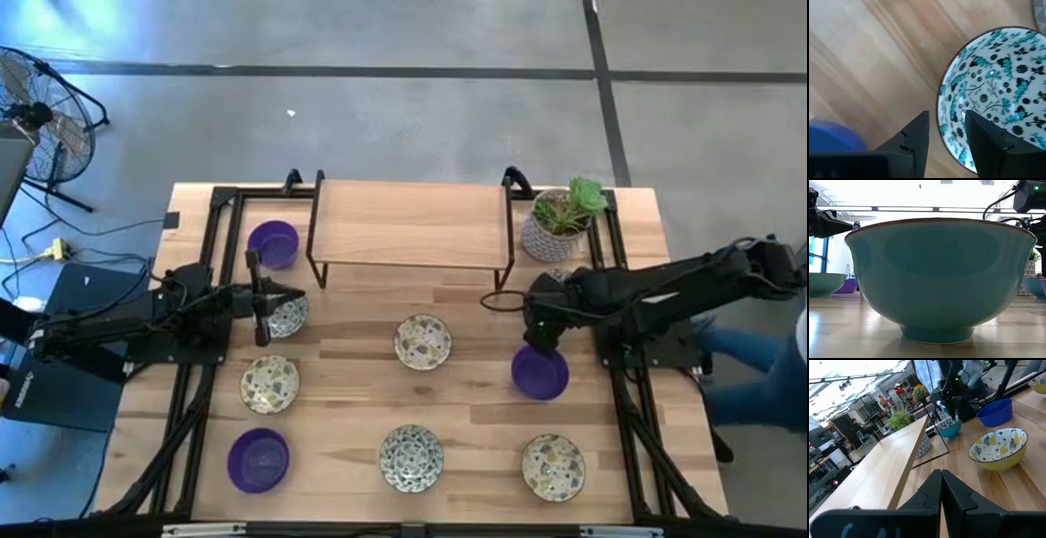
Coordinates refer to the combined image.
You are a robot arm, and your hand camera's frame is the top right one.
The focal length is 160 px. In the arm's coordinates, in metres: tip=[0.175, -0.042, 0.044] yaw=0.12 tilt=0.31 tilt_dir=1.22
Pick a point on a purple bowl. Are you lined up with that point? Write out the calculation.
Purple bowl: at (813, 136)
Where the gripper would land: (935, 101)
Error right in the picture ≈ -0.116 m
Error up in the picture ≈ -0.029 m
Picture right, in the arm's axes = (cos(yaw), sin(yaw)) = (cos(0.12), sin(0.12)) = (0.993, 0.120)
Picture up, in the arm's axes = (-sin(yaw), cos(yaw)) = (-0.120, 0.993)
Move = error right × picture right + error up × picture up = -0.116 × (0.993, 0.120) + (-0.029) × (-0.120, 0.993) = (-0.112, -0.043) m
Target = tip + move = (0.175, -0.042) + (-0.112, -0.043) = (0.063, -0.085) m
Distance to move = √((-0.112)² + (-0.043)²) = 0.120 m
Lined up (within 0.02 m)? 0.120 ≥ 0.02, so no
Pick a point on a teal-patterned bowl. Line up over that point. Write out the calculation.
Teal-patterned bowl: at (1005, 84)
Where the gripper would land: (935, 101)
Error right in the picture ≈ 0.076 m
Error up in the picture ≈ 0.018 m
Picture right, in the arm's axes = (cos(yaw), sin(yaw)) = (cos(0.12), sin(0.12)) = (0.993, 0.120)
Picture up, in the arm's axes = (-sin(yaw), cos(yaw)) = (-0.120, 0.993)
Move = error right × picture right + error up × picture up = 0.076 × (0.993, 0.120) + 0.018 × (-0.120, 0.993) = (0.073, 0.027) m
Target = tip + move = (0.175, -0.042) + (0.073, 0.027) = (0.248, -0.015) m
Distance to move = √(0.073² + 0.027²) = 0.078 m
Lined up before moving (within 0.02 m)? 0.078 ≥ 0.02, so no
